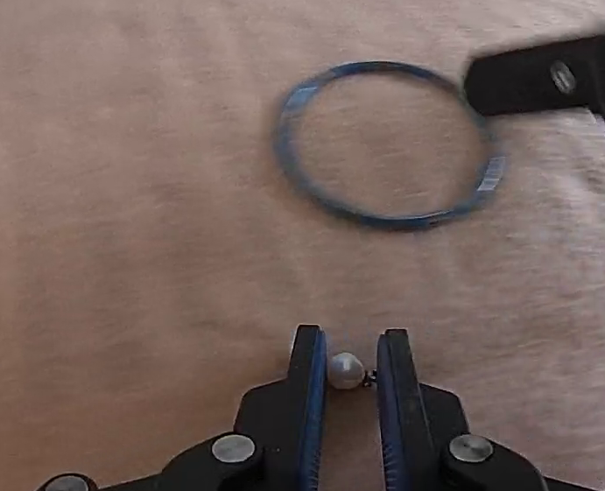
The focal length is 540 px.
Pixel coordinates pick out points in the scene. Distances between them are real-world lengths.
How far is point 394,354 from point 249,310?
3.9 cm

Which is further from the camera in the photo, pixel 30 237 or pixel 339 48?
pixel 339 48

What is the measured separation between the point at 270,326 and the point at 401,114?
3.37 inches

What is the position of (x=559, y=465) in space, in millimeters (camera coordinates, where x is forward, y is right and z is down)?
(111, 60, 54)

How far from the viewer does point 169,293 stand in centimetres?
13.3

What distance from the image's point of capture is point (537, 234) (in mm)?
147

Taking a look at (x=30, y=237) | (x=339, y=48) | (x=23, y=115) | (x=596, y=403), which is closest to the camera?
(x=596, y=403)

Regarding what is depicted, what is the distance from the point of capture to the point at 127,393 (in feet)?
0.389

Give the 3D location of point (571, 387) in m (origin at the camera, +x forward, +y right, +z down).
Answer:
(0.121, 0.067, 0.037)

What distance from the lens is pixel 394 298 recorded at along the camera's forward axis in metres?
0.135

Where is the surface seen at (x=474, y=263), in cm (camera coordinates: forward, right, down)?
(14.2, 4.6, 0.5)

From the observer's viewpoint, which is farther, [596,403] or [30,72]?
[30,72]

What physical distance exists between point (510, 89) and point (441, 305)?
0.188ft

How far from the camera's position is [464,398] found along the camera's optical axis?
4.75 inches

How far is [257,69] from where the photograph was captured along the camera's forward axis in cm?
18.1

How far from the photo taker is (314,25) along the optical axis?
198mm

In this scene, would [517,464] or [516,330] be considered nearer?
[517,464]

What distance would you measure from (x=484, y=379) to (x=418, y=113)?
0.091 meters

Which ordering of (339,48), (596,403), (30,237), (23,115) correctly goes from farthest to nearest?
(339,48) > (23,115) > (30,237) > (596,403)

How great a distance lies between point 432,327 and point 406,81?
0.093 metres

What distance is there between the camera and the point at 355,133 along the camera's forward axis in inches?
6.53

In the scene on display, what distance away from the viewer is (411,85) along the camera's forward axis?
180 mm

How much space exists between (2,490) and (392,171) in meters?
0.137
